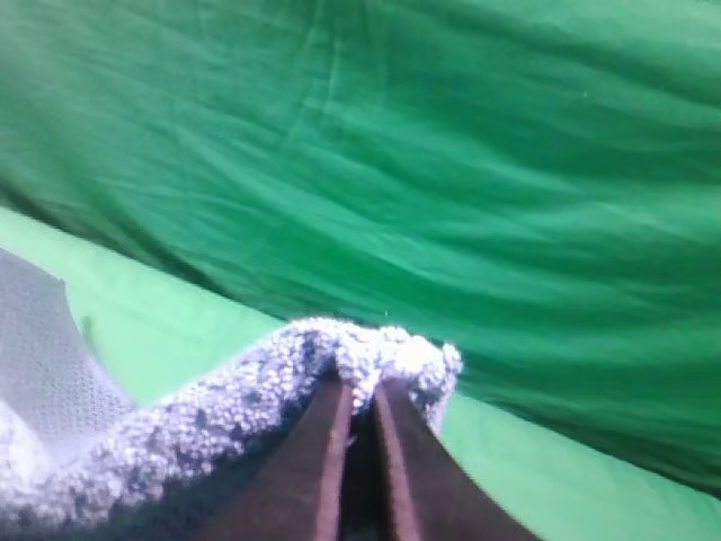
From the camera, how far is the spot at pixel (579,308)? 51 cm
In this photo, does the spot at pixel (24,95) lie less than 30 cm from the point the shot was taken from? no
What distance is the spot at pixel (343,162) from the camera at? 51 cm
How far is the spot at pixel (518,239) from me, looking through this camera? 49 cm
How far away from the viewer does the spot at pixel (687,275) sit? 45 cm
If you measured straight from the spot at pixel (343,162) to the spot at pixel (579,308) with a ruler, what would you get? 21 cm
